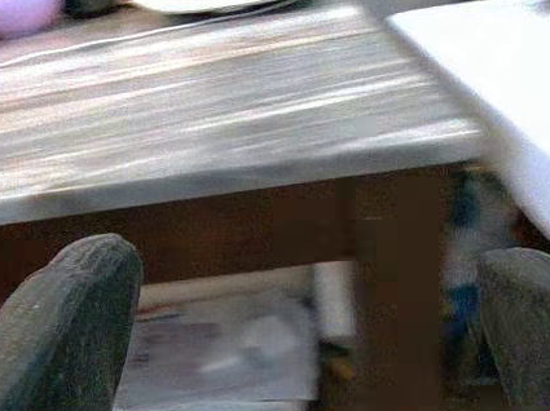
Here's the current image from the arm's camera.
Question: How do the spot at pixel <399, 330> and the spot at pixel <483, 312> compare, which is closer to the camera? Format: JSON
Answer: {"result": "spot at pixel <483, 312>"}

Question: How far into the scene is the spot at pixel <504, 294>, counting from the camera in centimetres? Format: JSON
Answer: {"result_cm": 9.1}

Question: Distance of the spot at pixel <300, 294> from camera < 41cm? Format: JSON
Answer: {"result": false}

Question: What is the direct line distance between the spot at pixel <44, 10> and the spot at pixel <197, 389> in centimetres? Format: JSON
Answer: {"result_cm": 56.5}

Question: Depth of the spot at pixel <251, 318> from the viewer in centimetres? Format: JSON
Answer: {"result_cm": 83.2}

